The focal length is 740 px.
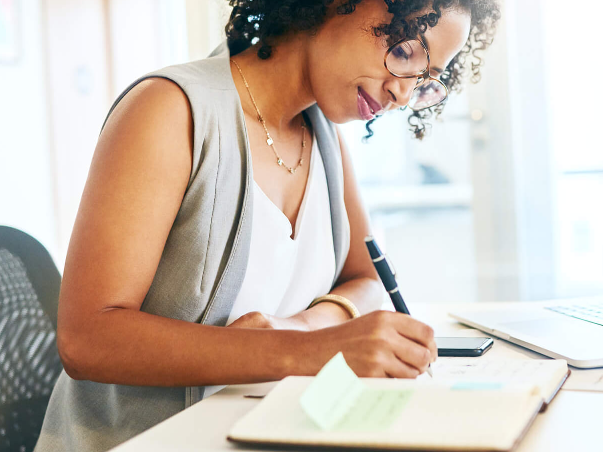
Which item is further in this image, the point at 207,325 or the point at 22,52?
the point at 22,52

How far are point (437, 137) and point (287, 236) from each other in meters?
1.87

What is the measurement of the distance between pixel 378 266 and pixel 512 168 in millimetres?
1882

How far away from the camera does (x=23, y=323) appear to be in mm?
1133

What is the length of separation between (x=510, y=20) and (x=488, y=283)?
98cm

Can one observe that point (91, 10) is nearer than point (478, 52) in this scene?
No

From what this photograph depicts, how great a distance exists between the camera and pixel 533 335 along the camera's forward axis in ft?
3.21

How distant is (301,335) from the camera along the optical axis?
0.80m

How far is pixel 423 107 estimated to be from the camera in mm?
1202

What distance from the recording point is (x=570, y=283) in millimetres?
2714

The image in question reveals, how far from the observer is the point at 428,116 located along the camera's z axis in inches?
56.3

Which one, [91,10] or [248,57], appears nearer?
[248,57]

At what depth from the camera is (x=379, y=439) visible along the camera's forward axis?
1.85 ft

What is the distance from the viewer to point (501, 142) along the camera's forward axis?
2718 millimetres

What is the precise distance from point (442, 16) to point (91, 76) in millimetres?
3358

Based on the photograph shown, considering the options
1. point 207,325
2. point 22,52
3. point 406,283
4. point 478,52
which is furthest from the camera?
point 22,52

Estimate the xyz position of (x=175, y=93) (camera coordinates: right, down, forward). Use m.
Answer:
(-0.16, -0.17, 0.92)

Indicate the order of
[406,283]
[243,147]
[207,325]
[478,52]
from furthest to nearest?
[406,283] → [478,52] → [243,147] → [207,325]

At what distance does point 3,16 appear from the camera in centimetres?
343

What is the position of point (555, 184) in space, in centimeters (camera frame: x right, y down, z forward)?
(93, -15, 269)

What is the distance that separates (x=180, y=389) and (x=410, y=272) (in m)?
2.11

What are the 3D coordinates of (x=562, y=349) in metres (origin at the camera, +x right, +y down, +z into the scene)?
(0.31, 0.15, 0.87)

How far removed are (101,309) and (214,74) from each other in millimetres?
365
